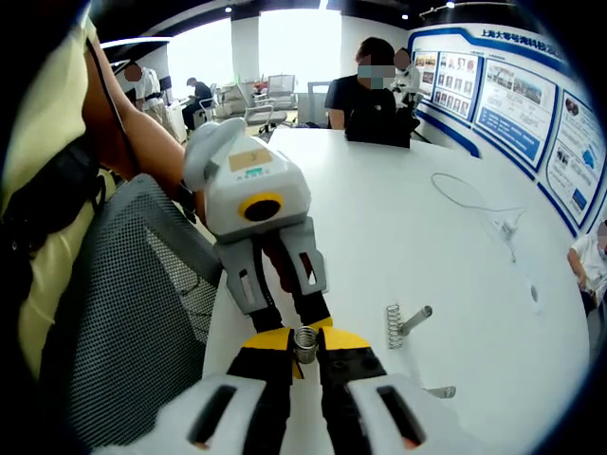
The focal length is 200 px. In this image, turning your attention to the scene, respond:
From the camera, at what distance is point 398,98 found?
1.729 m

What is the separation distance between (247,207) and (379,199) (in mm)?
309

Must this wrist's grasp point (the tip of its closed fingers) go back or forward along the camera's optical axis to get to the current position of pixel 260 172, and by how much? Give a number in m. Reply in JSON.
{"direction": "back", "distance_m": 0.021}

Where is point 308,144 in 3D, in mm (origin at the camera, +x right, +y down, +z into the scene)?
(5, -260, 539)

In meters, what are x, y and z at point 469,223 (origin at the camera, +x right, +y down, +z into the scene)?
(0.352, -0.024, 0.325)

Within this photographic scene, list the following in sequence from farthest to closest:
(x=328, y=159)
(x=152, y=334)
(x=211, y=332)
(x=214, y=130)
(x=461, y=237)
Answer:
1. (x=328, y=159)
2. (x=461, y=237)
3. (x=211, y=332)
4. (x=152, y=334)
5. (x=214, y=130)

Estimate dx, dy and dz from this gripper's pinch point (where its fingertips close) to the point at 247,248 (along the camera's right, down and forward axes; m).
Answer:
(-0.051, -0.050, 0.027)

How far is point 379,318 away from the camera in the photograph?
0.206 m

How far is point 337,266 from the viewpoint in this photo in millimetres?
255

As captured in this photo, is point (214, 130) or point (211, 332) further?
point (211, 332)

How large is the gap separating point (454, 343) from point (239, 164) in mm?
293

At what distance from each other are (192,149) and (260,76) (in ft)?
15.103

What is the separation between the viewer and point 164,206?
18.4 cm

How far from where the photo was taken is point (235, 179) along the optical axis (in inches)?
3.99

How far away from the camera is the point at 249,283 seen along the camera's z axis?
0.145 m

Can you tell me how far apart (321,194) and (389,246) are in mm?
158

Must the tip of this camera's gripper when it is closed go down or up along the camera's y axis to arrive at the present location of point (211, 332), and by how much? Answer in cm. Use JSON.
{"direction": "down", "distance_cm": 5.1}

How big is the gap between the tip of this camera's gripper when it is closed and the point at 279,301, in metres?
0.103

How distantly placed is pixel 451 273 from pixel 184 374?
0.390 metres

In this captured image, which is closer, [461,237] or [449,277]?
[449,277]

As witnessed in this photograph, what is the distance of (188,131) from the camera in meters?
3.025

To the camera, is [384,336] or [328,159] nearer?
[384,336]

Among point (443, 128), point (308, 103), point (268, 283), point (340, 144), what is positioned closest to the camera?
point (268, 283)

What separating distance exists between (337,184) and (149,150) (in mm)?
335

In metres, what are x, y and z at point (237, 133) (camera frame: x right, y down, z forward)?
(-0.048, -0.070, 0.120)

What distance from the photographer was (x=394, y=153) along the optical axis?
1.749 feet

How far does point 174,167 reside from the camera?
0.646ft
